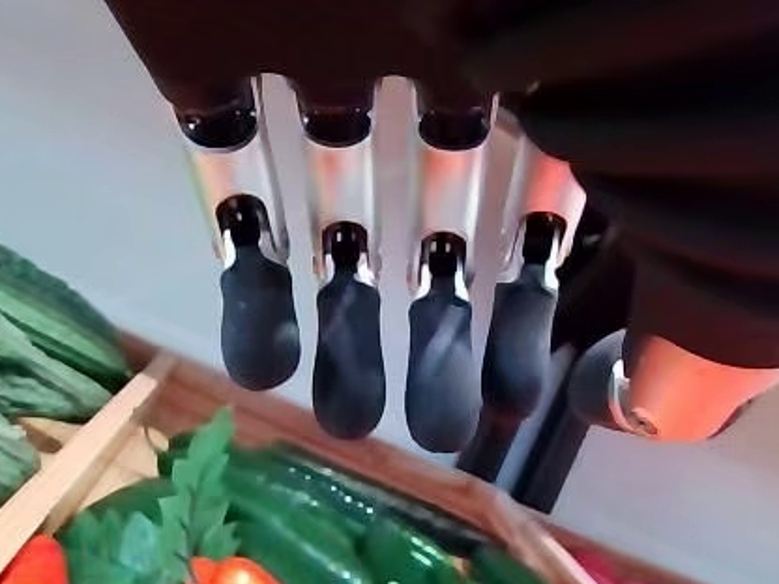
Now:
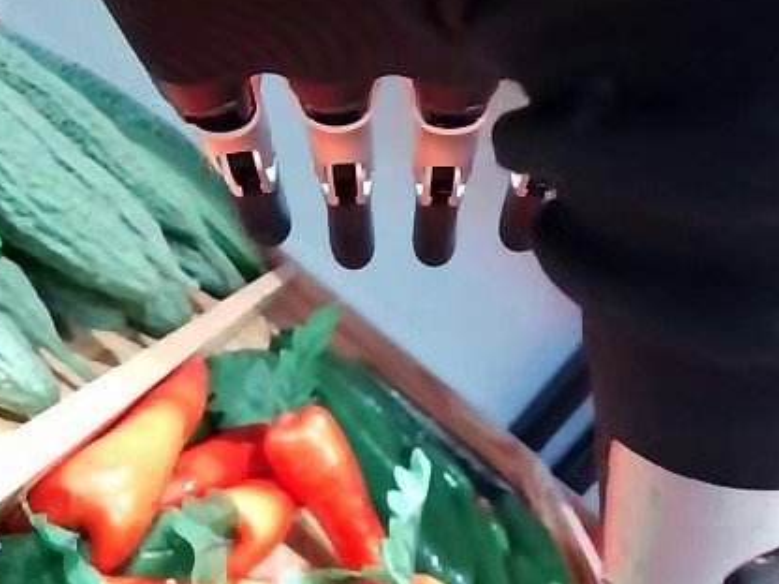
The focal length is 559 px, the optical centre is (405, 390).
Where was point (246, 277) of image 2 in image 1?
[110, 388]
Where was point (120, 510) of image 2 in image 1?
out of view
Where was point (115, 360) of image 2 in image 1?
out of view
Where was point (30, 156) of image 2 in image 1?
out of view
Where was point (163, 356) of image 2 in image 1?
out of view
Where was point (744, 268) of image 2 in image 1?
on the gripper
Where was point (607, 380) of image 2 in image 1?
on the gripper
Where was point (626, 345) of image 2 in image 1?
on the gripper
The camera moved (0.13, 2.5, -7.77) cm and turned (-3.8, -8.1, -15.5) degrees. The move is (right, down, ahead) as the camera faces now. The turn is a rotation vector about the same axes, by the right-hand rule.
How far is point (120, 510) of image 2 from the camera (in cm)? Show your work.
Same point in image 1: out of view, so can't triangulate
Depth by eye ~ 20.5 cm
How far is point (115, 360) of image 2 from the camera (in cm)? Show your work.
Same point in image 1: out of view, so can't triangulate
Depth by eye ~ 33.7 cm
